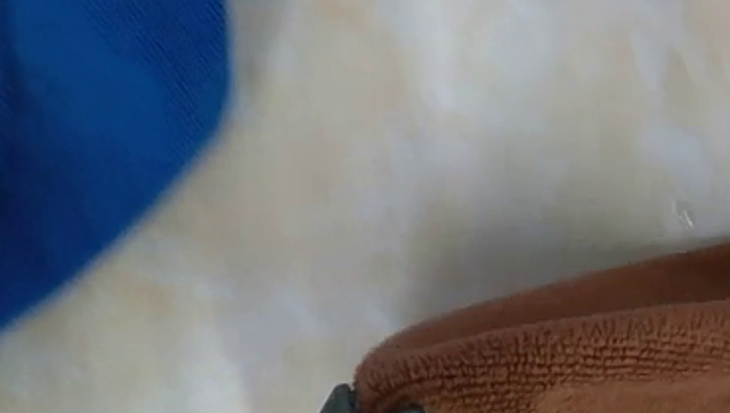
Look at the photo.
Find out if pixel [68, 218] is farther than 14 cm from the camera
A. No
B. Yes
B. Yes
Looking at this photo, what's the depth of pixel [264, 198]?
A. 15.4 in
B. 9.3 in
B. 9.3 in
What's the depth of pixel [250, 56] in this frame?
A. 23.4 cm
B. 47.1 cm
A. 23.4 cm
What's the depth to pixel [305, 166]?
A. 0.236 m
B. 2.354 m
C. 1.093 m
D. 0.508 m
A. 0.236 m
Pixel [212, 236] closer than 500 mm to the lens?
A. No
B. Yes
B. Yes
